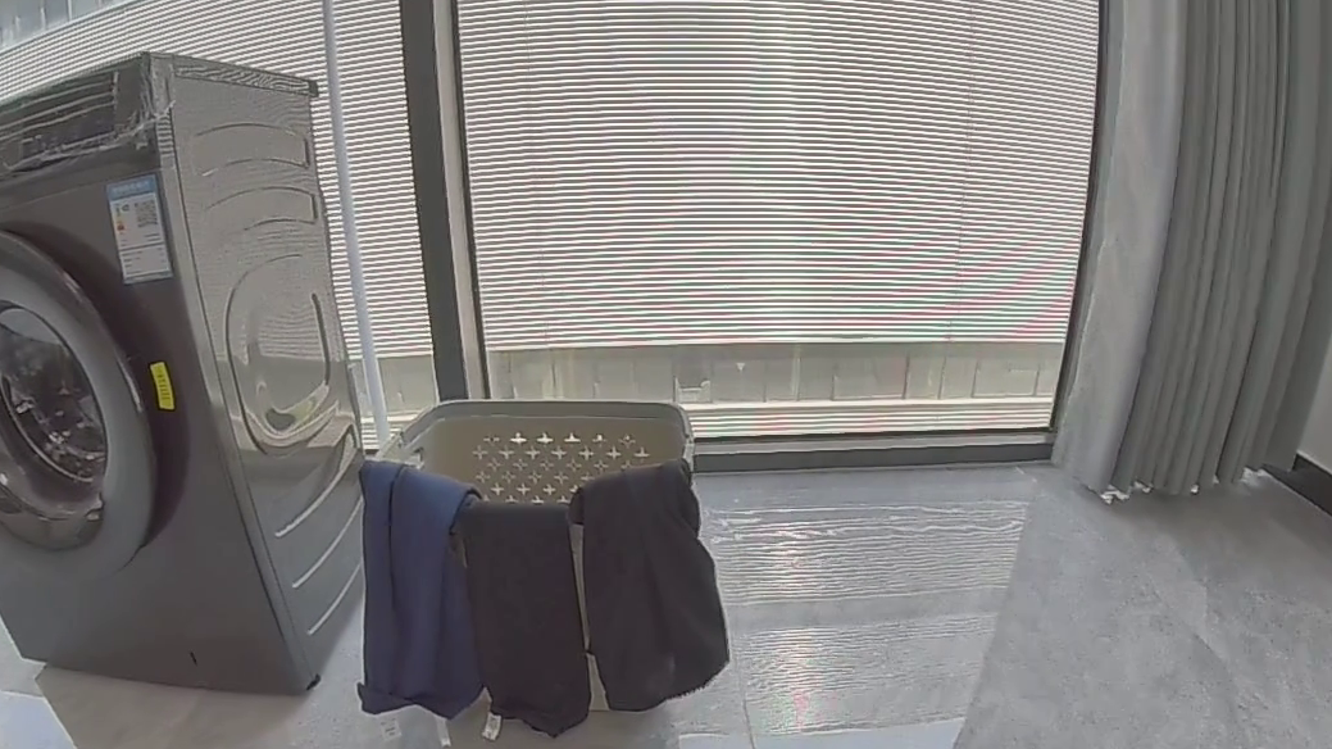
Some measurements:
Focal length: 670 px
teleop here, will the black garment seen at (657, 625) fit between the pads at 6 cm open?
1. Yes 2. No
2. No
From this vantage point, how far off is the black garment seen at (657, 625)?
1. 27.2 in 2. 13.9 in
1. 27.2 in
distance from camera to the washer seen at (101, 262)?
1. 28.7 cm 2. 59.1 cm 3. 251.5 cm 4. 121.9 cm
2. 59.1 cm
